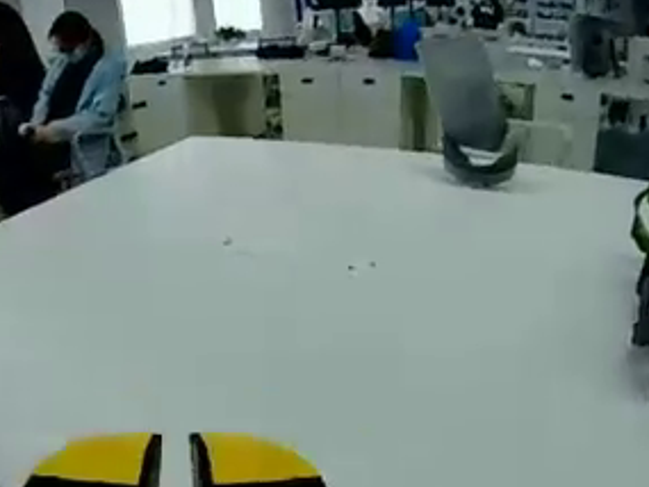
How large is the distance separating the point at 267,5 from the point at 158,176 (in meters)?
4.975

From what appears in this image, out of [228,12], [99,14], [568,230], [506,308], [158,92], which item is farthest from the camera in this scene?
[228,12]

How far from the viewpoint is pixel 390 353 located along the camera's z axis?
0.498 meters

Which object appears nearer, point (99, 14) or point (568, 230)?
point (568, 230)

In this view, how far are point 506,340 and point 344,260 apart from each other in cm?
25.9

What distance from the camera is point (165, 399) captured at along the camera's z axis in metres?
0.426

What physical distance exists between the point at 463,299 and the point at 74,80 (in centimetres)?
204.1

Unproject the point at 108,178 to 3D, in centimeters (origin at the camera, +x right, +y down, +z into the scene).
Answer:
(-49.7, -15.1, 102.5)

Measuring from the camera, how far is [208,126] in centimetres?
324.6

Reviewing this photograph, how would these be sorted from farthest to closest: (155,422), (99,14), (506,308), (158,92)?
(99,14) → (158,92) → (506,308) → (155,422)

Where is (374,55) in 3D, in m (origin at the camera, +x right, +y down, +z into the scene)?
(0.387, -1.221, 3.037)

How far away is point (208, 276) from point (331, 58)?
2595 millimetres

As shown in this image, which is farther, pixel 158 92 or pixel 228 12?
pixel 228 12

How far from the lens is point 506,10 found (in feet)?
14.358

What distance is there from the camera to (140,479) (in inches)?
3.18

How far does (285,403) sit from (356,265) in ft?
0.885

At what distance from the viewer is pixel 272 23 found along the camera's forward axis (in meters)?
5.288

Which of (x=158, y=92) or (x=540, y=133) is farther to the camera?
(x=158, y=92)

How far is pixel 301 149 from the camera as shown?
1.164m

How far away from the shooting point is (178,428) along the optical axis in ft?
1.296

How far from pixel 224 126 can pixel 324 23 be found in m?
2.152

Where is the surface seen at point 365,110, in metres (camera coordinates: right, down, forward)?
(0.253, -0.732, 2.636)

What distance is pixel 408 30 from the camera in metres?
2.911
